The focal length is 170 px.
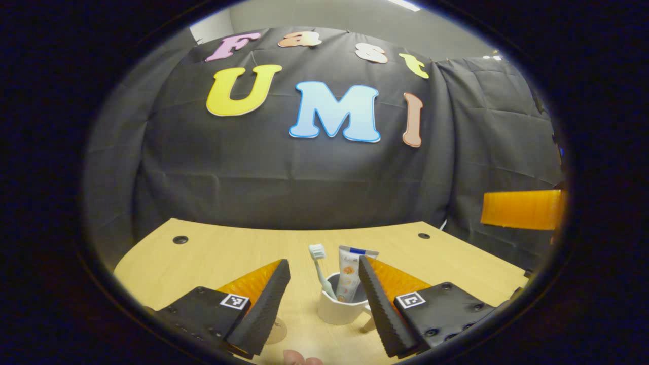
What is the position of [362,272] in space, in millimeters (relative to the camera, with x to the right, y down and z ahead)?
(32, 85, 118)

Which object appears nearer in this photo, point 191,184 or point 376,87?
point 191,184

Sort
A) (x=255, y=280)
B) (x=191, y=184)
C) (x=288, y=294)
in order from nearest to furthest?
(x=255, y=280) < (x=288, y=294) < (x=191, y=184)

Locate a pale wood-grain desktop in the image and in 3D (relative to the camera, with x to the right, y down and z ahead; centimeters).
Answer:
(227, 254), at (-27.3, 21.9, 36.2)

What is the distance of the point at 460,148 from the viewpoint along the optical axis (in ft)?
2.644

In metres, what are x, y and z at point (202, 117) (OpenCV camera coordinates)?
(-0.561, -0.356, 0.525)

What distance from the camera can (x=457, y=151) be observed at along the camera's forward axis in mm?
828

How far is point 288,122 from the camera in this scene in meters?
0.621

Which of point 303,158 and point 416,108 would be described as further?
point 416,108

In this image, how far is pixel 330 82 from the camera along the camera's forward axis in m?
0.631

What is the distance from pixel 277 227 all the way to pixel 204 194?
1.230ft

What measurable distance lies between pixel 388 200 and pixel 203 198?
0.885 metres

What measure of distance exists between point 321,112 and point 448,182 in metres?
0.970

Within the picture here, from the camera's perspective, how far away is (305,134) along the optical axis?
2.109ft

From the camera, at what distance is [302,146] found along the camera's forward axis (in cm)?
64.6

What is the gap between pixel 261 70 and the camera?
0.561 metres

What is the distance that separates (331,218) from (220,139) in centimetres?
63.1

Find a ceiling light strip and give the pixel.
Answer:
[404,5]

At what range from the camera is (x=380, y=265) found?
4.48 inches
